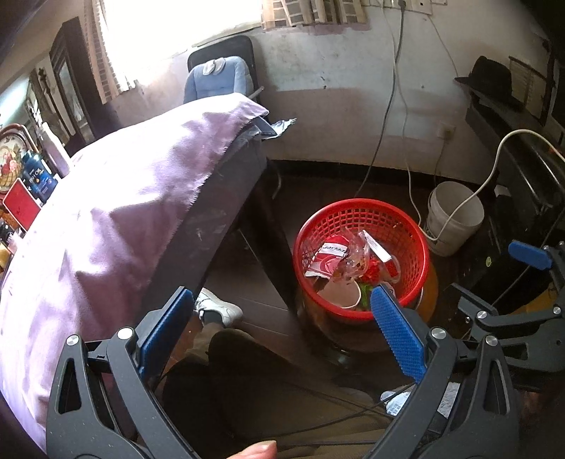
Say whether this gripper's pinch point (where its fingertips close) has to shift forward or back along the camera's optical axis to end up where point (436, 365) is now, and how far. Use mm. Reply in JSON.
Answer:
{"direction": "back", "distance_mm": 85}

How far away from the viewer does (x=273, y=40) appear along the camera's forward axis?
0.704 m

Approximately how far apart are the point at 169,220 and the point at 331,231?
0.969 feet

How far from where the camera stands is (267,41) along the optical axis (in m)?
0.712

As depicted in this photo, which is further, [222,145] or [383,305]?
[222,145]

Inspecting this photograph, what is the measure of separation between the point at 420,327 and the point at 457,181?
4.242 ft

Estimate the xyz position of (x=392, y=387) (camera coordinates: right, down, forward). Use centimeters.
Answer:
(38.9, 57.3, 53.9)

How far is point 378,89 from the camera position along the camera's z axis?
2.454 feet

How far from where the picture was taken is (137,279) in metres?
0.138

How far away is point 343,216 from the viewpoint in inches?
14.99

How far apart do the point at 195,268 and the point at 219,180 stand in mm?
98

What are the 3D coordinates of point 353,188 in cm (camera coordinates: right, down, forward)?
(39.7, -20.8, 116.2)

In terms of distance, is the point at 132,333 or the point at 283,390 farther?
the point at 283,390

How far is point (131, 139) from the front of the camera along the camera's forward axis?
0.276m

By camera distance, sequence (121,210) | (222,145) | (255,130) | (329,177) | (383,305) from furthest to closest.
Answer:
(329,177), (255,130), (222,145), (121,210), (383,305)

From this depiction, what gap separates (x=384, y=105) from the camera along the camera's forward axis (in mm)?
800

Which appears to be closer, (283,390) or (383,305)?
(383,305)

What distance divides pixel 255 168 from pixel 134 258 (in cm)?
21.7

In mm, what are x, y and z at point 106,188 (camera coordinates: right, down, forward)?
(-190, -40, 175)

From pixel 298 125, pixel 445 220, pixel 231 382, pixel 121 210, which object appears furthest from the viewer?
pixel 298 125

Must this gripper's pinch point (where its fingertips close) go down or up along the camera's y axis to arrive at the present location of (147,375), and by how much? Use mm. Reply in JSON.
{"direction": "down", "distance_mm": 18}

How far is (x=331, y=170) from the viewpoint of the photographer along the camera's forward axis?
1.200 meters

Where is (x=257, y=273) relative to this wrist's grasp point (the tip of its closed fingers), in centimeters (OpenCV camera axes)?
(-11.0, 17.5, 80.9)

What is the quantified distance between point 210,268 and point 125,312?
133 mm

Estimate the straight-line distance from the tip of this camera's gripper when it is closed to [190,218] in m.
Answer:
0.113

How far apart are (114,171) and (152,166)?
0.106 m

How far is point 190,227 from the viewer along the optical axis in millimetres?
195
